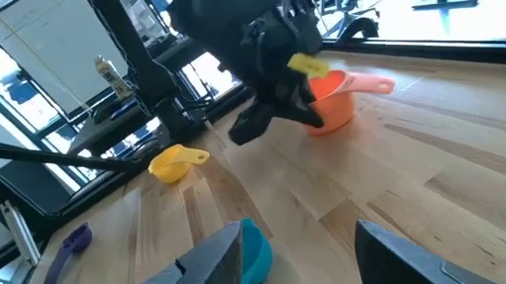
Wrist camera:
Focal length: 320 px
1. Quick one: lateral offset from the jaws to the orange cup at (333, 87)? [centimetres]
About 7 cm to the right.
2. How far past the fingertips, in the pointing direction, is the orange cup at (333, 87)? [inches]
Estimated 14 in.
